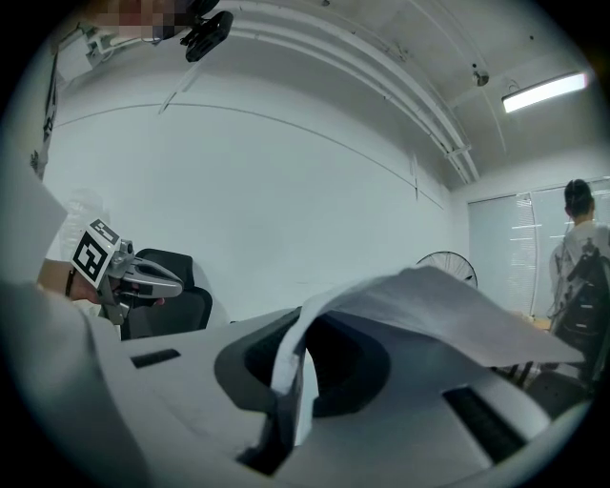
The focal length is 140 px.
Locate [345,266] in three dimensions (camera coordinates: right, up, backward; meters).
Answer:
(0.275, -0.193, -1.027)

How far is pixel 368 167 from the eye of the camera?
3.877 feet

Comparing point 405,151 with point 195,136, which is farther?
point 405,151

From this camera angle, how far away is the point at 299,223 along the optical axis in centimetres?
91.8

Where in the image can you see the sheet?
(429, 307)

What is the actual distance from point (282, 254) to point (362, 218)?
69.4cm

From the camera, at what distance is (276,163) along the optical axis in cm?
87.6

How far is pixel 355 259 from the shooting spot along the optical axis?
106.5 centimetres

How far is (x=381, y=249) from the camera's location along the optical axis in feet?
3.866

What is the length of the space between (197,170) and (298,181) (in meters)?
0.647

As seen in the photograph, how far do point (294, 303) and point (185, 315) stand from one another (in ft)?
2.049

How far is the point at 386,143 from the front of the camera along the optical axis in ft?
4.468

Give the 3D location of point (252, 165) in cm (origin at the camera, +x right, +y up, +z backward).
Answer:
(-35.3, 47.2, -81.8)

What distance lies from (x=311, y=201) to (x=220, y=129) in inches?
31.84

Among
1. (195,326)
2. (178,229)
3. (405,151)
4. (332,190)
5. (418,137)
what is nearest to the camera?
(195,326)

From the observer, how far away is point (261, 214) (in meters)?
0.833

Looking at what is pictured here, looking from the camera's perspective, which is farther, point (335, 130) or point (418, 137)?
point (418, 137)

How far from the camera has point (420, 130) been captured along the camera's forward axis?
1.827 metres
